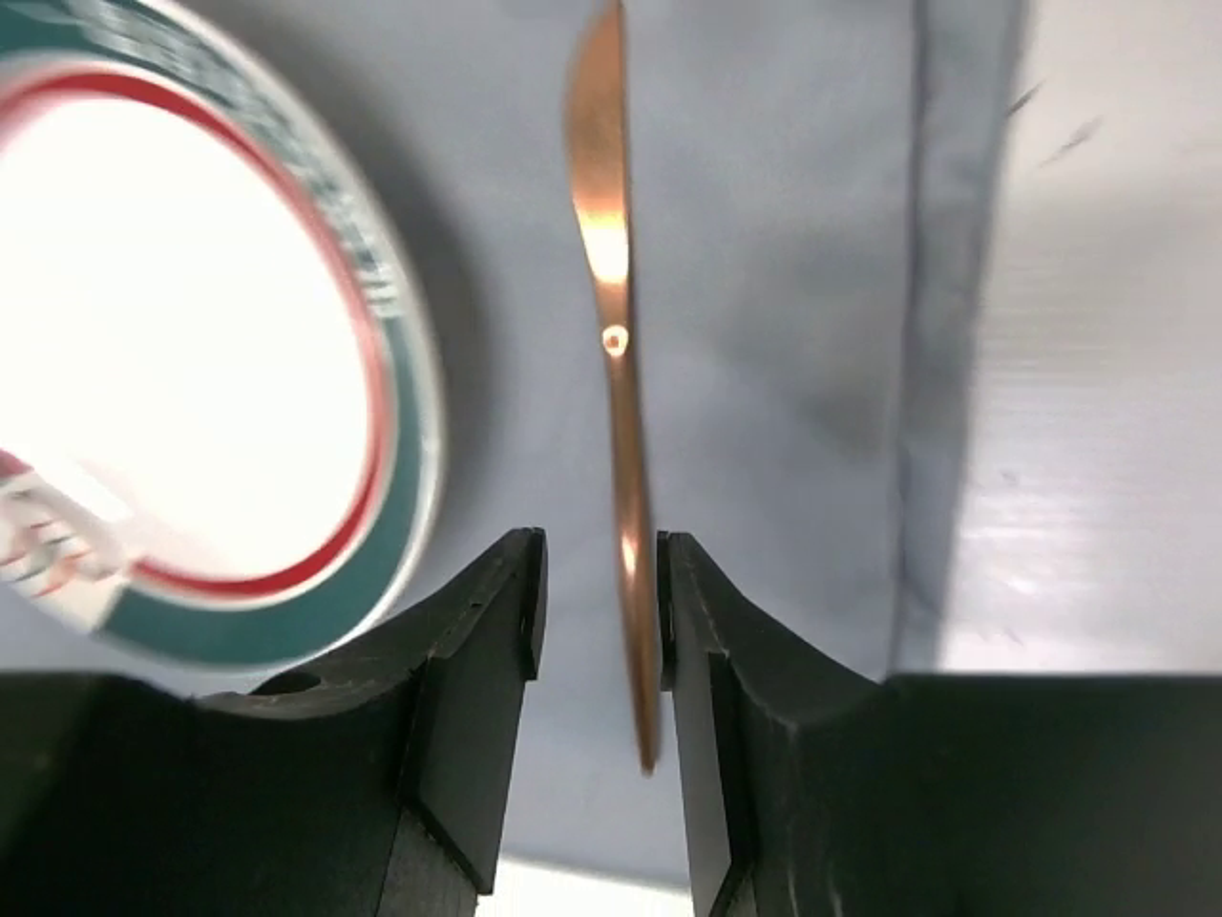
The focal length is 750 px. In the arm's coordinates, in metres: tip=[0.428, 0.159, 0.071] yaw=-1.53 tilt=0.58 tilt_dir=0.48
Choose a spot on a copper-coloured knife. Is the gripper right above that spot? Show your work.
Copper-coloured knife: pixel (596, 113)
Where the gripper would land: (661, 457)
Gap right in the image: about -0.016 m
Gap up in the image: about 0.083 m
Image right, in the arm's axes = (cos(yaw), sin(yaw)) = (cos(-1.53), sin(-1.53)) = (0.041, -0.999)
Image up, in the arm's axes = (-sin(yaw), cos(yaw)) = (0.999, 0.041)
Move = gap right * image right + gap up * image up = -0.016 * (0.041, -0.999) + 0.083 * (0.999, 0.041) = (0.082, 0.019) m
New position = tip + move = (0.428, 0.159) + (0.082, 0.019) = (0.510, 0.178) m
Length of the move = sqrt(0.082^2 + 0.019^2) = 0.084 m
Lined up (within 0.02 m)? 0.084 >= 0.02, so no
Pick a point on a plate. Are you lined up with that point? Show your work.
Plate: pixel (222, 434)
Where the gripper would land: (661, 457)
Gap right in the image: about -0.135 m
Gap up in the image: about -0.003 m
Image right, in the arm's axes = (cos(yaw), sin(yaw)) = (cos(-1.53), sin(-1.53)) = (0.041, -0.999)
Image up, in the arm's axes = (-sin(yaw), cos(yaw)) = (0.999, 0.041)
Move = gap right * image right + gap up * image up = -0.135 * (0.041, -0.999) + (-0.003) * (0.999, 0.041) = (-0.009, 0.135) m
New position = tip + move = (0.428, 0.159) + (-0.009, 0.135) = (0.419, 0.294) m
Length of the move = sqrt((-0.009)^2 + 0.135^2) = 0.135 m
Lined up (within 0.02 m)? 0.135 >= 0.02, so no
